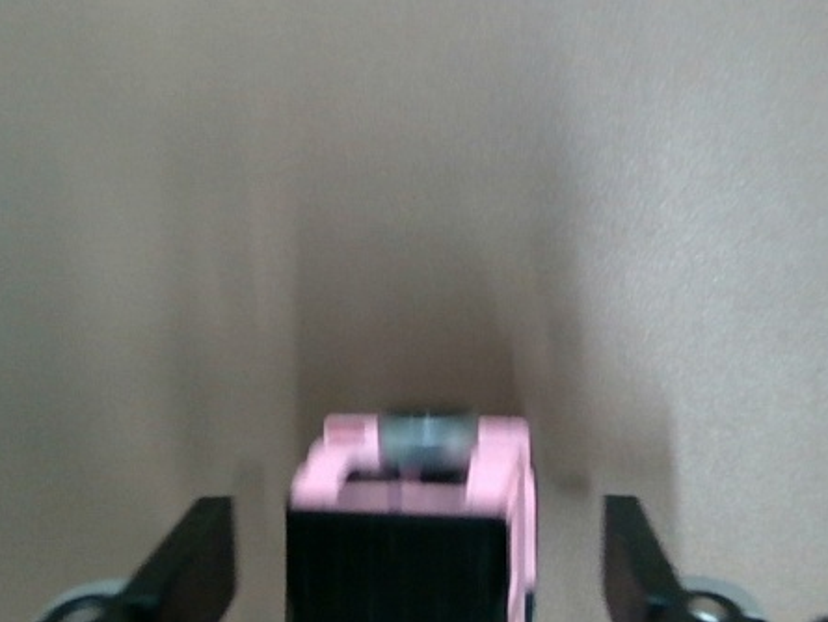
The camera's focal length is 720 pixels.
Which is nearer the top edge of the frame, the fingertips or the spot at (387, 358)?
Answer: The spot at (387, 358).
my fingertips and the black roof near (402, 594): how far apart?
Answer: 39 mm.
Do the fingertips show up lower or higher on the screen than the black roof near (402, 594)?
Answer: Higher.
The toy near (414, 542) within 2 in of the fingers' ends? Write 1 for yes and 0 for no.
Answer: 1
